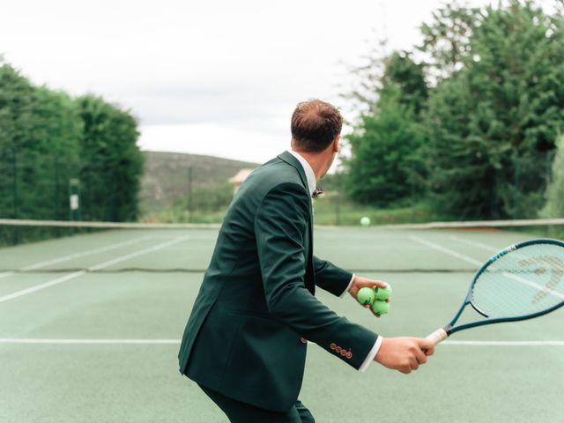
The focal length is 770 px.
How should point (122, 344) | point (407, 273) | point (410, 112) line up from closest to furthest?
point (122, 344), point (407, 273), point (410, 112)

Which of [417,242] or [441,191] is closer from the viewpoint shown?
[417,242]

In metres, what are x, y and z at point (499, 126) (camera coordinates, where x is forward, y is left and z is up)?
(23.80, -6.69, 2.62)

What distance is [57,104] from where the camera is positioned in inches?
775

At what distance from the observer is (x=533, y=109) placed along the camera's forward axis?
2383cm

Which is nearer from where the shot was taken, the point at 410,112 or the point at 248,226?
the point at 248,226

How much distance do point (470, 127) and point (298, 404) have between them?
22.3m

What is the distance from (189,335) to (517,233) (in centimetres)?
2202

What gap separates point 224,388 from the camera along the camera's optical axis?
8.11ft

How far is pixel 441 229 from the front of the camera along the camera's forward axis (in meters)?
26.0

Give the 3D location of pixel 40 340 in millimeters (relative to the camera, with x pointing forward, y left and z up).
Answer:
(6828, 2131, -1142)

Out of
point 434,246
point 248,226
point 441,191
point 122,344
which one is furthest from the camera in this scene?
point 441,191

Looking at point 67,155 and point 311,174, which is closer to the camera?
point 311,174

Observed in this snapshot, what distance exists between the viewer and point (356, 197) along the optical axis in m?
32.7

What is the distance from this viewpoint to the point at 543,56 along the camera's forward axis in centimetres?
2452

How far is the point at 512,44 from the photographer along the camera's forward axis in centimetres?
2456

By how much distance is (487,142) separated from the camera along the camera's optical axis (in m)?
24.0

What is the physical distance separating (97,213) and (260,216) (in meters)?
21.3

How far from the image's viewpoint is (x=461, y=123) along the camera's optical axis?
25.0 m

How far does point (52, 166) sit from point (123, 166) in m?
5.23

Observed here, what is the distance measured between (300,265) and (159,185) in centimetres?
2915

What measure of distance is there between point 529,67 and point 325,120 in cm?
2336

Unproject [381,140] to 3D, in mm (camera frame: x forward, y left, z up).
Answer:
(32656, -4193, 3000)
